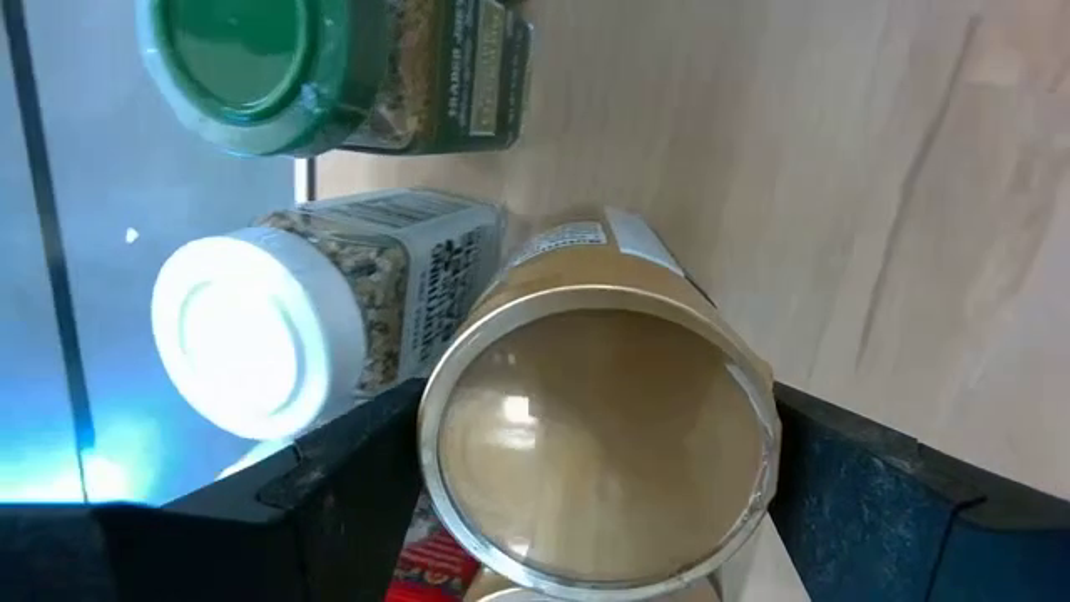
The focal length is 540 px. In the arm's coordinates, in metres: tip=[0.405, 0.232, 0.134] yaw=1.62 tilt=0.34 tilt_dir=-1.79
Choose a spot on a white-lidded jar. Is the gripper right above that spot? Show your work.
White-lidded jar: at (243, 341)
Spot straight below the gripper: (588, 400)
Offset right in the picture: about -0.059 m
Offset up in the picture: about 0.014 m
Picture right, in the arm's axes = (cos(yaw), sin(yaw)) = (cos(1.62), sin(1.62)) = (-0.049, 0.999)
Picture up, in the arm's axes = (-sin(yaw), cos(yaw)) = (-0.999, -0.049)
Move = offset right * picture right + offset up * picture up = -0.059 * (-0.049, 0.999) + 0.014 * (-0.999, -0.049) = (-0.011, -0.060) m
Target = tip + move = (0.405, 0.232) + (-0.011, -0.060) = (0.394, 0.172) m
Distance to move = sqrt((-0.011)^2 + (-0.060)^2) = 0.061 m
Lined up (within 0.02 m)? 0.061 >= 0.02, so no
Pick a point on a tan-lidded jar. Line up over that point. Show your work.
Tan-lidded jar: at (594, 425)
Spot straight below the gripper: (588, 400)
Offset right in the picture: about 0.006 m
Offset up in the picture: about 0.005 m (measured in the arm's xy plane; from this camera angle, the point appears below the landing spot)
Picture right, in the arm's axes = (cos(yaw), sin(yaw)) = (cos(1.62), sin(1.62)) = (-0.049, 0.999)
Picture up, in the arm's axes = (-sin(yaw), cos(yaw)) = (-0.999, -0.049)
Move = offset right * picture right + offset up * picture up = 0.006 * (-0.049, 0.999) + 0.005 * (-0.999, -0.049) = (-0.005, 0.006) m
Target = tip + move = (0.405, 0.232) + (-0.005, 0.006) = (0.400, 0.238) m
Distance to move = sqrt((-0.005)^2 + 0.006^2) = 0.008 m
Lined up already (within 0.02 m)? 0.008 < 0.02, so yes
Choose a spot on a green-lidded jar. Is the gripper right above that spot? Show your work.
Green-lidded jar: at (236, 69)
Spot straight below the gripper: (588, 400)
Offset right in the picture: about -0.055 m
Offset up in the picture: about 0.062 m
Picture right, in the arm's axes = (cos(yaw), sin(yaw)) = (cos(1.62), sin(1.62)) = (-0.049, 0.999)
Picture up, in the arm's axes = (-sin(yaw), cos(yaw)) = (-0.999, -0.049)
Move = offset right * picture right + offset up * picture up = -0.055 * (-0.049, 0.999) + 0.062 * (-0.999, -0.049) = (-0.059, -0.058) m
Target = tip + move = (0.405, 0.232) + (-0.059, -0.058) = (0.346, 0.174) m
Distance to move = sqrt((-0.059)^2 + (-0.058)^2) = 0.083 m
Lined up (within 0.02 m)? 0.083 >= 0.02, so no
